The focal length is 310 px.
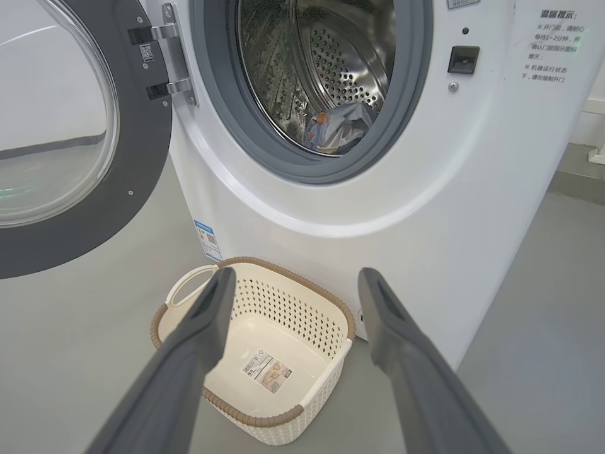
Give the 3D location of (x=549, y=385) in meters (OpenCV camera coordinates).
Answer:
(0.362, 0.232, 0.459)

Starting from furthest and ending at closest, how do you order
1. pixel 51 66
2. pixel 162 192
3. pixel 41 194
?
pixel 162 192 → pixel 41 194 → pixel 51 66

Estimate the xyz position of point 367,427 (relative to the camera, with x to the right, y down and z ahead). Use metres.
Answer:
(0.089, 0.275, 0.427)

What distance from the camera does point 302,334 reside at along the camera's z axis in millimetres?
542

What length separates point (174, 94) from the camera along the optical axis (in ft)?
1.485

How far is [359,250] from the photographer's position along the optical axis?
41.2cm

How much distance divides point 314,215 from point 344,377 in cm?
25.6

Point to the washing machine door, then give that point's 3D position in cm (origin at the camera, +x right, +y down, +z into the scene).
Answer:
[135, 158], at (-24.0, -9.8, 43.1)

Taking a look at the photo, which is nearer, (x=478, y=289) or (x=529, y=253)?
(x=478, y=289)

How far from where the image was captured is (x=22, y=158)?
33.4 centimetres

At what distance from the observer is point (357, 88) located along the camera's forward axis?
63.4 cm

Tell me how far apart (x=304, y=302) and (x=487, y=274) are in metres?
0.271

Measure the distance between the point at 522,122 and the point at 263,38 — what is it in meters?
0.458

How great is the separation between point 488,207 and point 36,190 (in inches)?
19.69

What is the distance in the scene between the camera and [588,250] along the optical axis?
2.220ft

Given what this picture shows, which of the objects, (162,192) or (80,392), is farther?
(162,192)

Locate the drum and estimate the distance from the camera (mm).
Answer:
(350,70), 633 mm

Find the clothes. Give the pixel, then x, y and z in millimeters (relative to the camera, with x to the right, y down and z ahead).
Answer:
(339, 128), at (59, -160, 511)

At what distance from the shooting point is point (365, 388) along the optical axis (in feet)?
1.539

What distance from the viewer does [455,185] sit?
0.961ft
